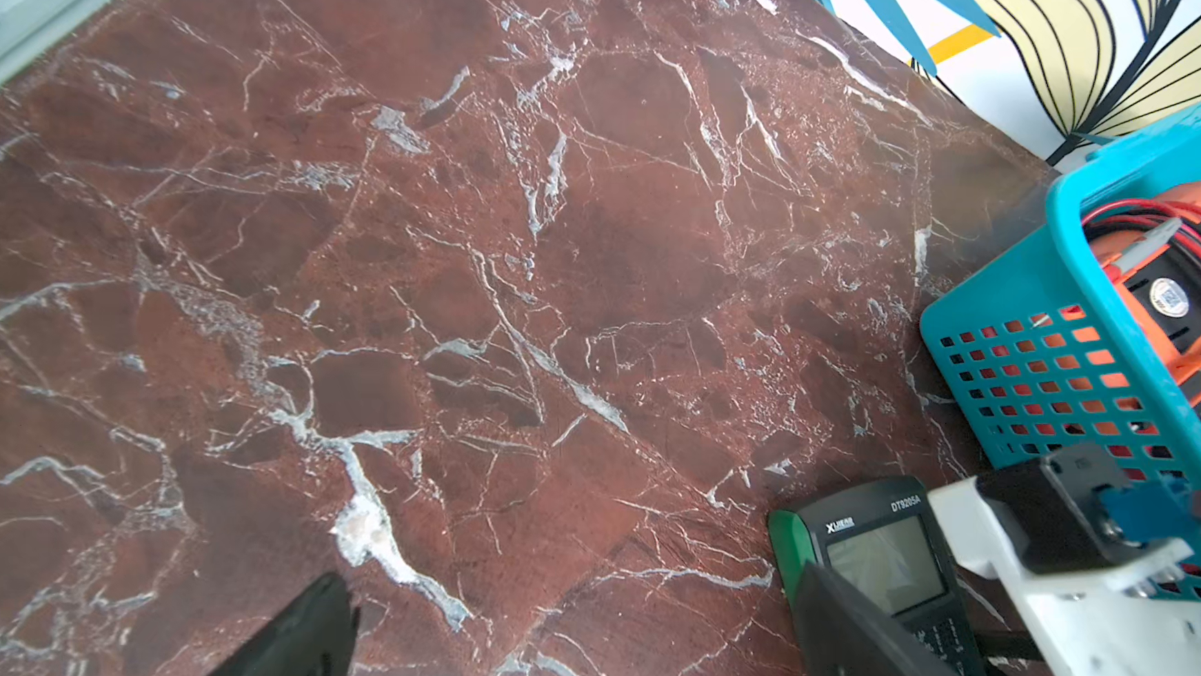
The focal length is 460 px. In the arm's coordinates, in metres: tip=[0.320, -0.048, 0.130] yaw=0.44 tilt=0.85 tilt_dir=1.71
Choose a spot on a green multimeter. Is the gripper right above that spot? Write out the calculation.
Green multimeter: at (875, 552)
Where the gripper would land: (490, 539)
Error right in the image ≈ 0.172 m
Error up in the image ≈ -0.007 m
Image right, in the arm's axes = (cos(yaw), sin(yaw)) = (cos(0.44), sin(0.44)) = (0.905, 0.426)
Image up, in the arm's axes = (-sin(yaw), cos(yaw)) = (-0.426, 0.905)
Move = error right · image right + error up · image up = 0.172 · (0.905, 0.426) + (-0.007) · (-0.426, 0.905) = (0.159, 0.067) m
Goal = tip + move = (0.320, -0.048) + (0.159, 0.067) = (0.479, 0.019) m
Length of the move = √(0.159² + 0.067²) = 0.173 m
Lined up (within 0.02 m)? 0.173 ≥ 0.02, so no
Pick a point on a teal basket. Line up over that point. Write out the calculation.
Teal basket: at (1032, 287)
Where the gripper would land: (490, 539)
Error right in the image ≈ 0.248 m
Error up in the image ≈ 0.108 m
Image right, in the arm's axes = (cos(yaw), sin(yaw)) = (cos(0.44), sin(0.44)) = (0.905, 0.426)
Image up, in the arm's axes = (-sin(yaw), cos(yaw)) = (-0.426, 0.905)
Move = error right · image right + error up · image up = 0.248 · (0.905, 0.426) + 0.108 · (-0.426, 0.905) = (0.178, 0.203) m
Goal = tip + move = (0.320, -0.048) + (0.178, 0.203) = (0.498, 0.155) m
Length of the move = √(0.178² + 0.203²) = 0.270 m
Lined up already (within 0.02 m)? 0.270 ≥ 0.02, so no
